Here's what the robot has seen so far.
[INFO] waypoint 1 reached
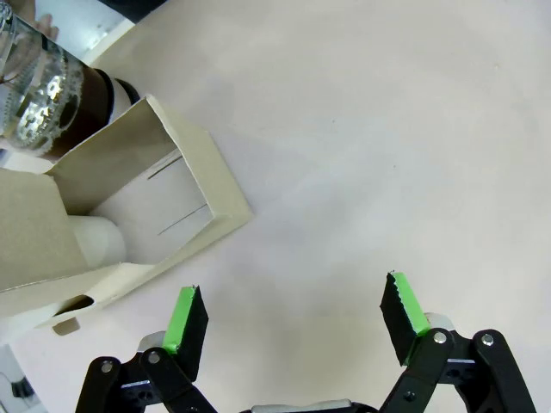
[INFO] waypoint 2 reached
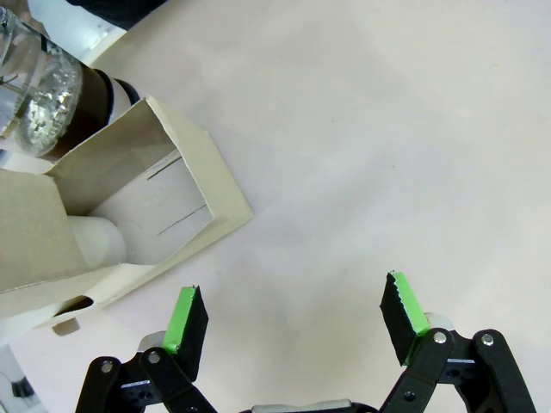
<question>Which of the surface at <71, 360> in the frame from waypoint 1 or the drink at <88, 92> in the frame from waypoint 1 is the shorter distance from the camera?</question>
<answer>drink at <88, 92> in the frame from waypoint 1</answer>
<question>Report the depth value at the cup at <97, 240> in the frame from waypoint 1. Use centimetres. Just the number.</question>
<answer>21.9</answer>
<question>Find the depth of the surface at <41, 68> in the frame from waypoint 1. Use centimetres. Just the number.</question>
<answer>14.5</answer>
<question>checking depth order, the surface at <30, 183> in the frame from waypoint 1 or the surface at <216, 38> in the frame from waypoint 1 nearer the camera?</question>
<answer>surface at <30, 183> in the frame from waypoint 1</answer>
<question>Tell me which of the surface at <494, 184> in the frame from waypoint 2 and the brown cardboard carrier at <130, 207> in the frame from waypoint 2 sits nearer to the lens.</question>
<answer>surface at <494, 184> in the frame from waypoint 2</answer>
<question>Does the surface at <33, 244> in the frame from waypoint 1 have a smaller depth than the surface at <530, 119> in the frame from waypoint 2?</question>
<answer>Yes.</answer>
